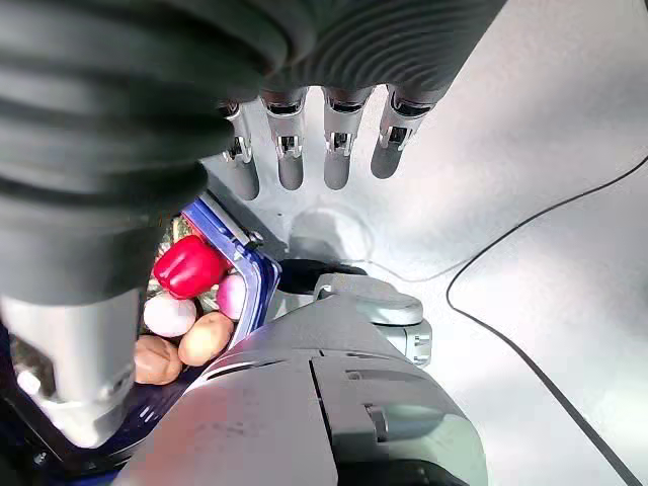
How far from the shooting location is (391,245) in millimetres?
653

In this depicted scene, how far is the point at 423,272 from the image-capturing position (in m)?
0.658

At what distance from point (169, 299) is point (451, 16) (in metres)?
0.525

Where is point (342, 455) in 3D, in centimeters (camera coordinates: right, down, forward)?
(0.8, 4.4, 7.2)

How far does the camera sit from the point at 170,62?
45 millimetres

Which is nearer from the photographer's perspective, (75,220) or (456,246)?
(75,220)

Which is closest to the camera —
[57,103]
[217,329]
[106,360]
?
[57,103]

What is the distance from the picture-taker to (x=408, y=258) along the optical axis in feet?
2.152

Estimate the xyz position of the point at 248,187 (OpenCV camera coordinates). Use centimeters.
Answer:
(-3.4, -4.0, 18.3)

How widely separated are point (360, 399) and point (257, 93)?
0.261ft

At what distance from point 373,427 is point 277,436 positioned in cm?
2.3

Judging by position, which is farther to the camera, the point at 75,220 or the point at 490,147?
the point at 490,147

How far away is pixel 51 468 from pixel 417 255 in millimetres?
659

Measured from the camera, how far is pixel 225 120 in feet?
0.193

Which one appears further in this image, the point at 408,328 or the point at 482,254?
the point at 482,254

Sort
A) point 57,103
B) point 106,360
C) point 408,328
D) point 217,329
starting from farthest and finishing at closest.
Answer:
point 217,329 > point 408,328 > point 106,360 > point 57,103

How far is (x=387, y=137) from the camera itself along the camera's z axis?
0.153 meters

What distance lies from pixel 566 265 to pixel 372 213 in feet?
1.272

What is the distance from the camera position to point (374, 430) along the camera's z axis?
77mm

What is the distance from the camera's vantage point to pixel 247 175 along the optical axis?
17.5 centimetres

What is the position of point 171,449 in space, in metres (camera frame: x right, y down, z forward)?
(-0.030, 0.043, 0.072)

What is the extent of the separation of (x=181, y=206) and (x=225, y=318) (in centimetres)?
51.0

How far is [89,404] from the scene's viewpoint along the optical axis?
0.064 m
